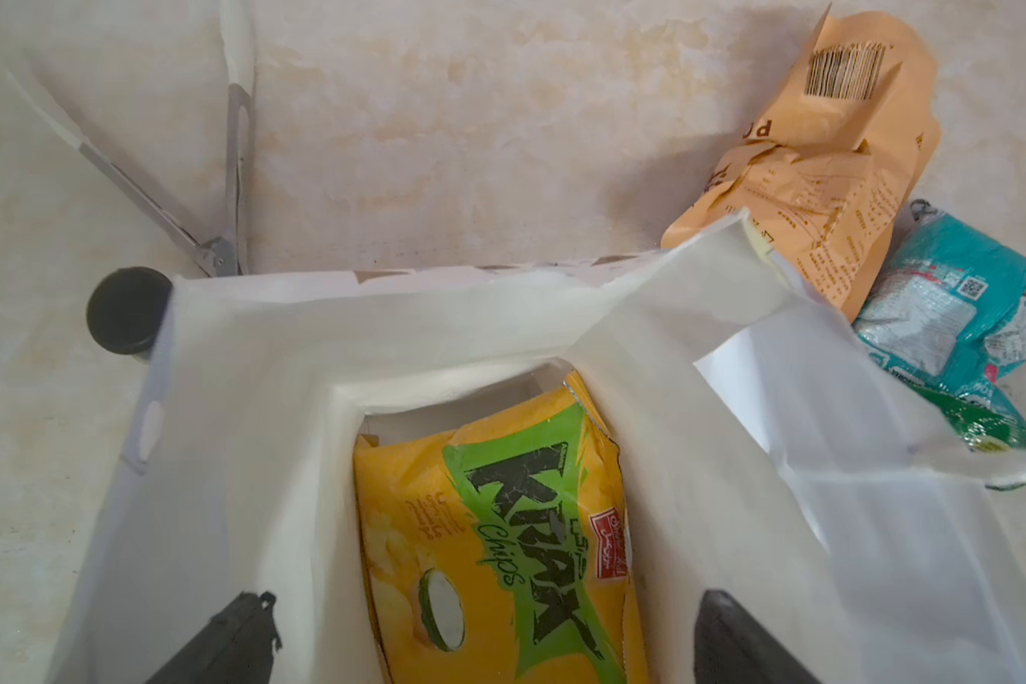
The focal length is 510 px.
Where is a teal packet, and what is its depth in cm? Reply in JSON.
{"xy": [955, 305], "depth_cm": 34.5}
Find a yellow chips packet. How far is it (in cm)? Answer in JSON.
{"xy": [498, 572], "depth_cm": 27.6}
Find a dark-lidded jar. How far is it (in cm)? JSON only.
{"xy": [126, 309], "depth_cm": 24.4}
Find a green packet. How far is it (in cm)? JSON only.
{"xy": [986, 427], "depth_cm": 32.3}
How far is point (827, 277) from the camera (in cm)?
35.7
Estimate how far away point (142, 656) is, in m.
0.08
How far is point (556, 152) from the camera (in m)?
0.40
